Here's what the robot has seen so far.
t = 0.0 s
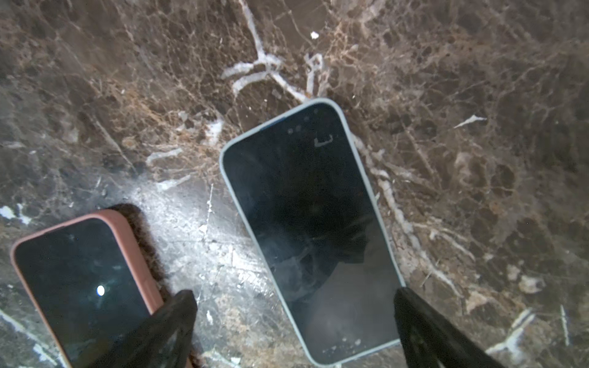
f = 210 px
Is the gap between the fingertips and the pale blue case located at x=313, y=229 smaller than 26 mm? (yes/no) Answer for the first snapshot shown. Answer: no
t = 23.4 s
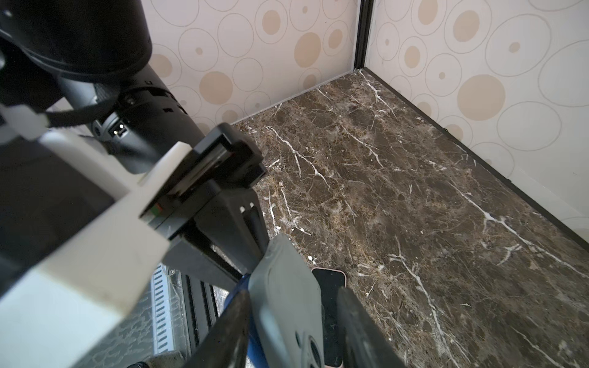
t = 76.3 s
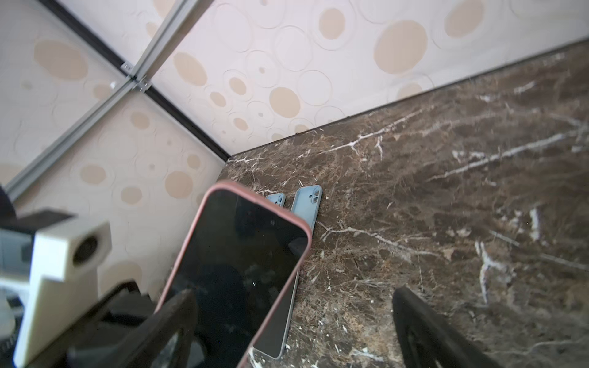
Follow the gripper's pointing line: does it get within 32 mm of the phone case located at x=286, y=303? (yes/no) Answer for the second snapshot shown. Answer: yes
